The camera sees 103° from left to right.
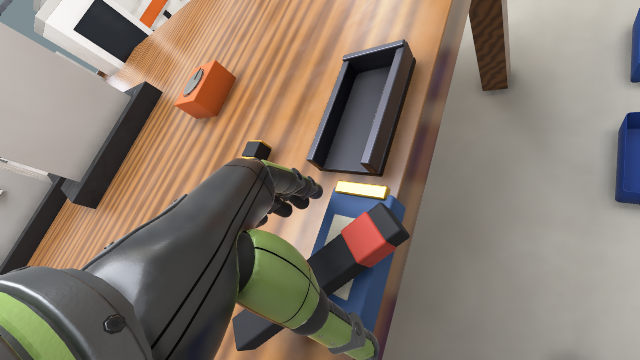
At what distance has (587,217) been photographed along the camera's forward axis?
773mm

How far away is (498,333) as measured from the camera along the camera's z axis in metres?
0.784

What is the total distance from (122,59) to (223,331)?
2688mm

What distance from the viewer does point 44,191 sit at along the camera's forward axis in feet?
3.756

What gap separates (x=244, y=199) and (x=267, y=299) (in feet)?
0.131

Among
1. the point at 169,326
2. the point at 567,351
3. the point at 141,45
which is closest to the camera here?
the point at 169,326

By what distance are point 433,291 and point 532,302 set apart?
27.9 centimetres

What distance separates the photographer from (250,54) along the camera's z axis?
1.876 ft

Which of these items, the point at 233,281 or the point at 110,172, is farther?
the point at 110,172

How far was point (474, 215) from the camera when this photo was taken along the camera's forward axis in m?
0.950

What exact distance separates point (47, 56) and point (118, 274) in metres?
1.044

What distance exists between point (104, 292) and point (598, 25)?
5.076 ft

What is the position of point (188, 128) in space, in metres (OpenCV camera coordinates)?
(-0.313, -0.123, 0.611)

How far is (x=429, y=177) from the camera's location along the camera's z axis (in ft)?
3.633

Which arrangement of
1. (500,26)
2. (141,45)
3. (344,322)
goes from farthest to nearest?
(141,45) → (500,26) → (344,322)

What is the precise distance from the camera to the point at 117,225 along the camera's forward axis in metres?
0.625

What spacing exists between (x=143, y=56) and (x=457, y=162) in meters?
1.868

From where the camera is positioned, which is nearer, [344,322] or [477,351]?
[344,322]

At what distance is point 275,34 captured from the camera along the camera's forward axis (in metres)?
0.536

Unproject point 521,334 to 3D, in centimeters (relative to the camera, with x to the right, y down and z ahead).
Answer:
(59.2, 45.4, 75.4)

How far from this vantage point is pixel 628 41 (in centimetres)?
89.1

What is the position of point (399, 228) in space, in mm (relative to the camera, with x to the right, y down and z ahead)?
(51, 31, 164)
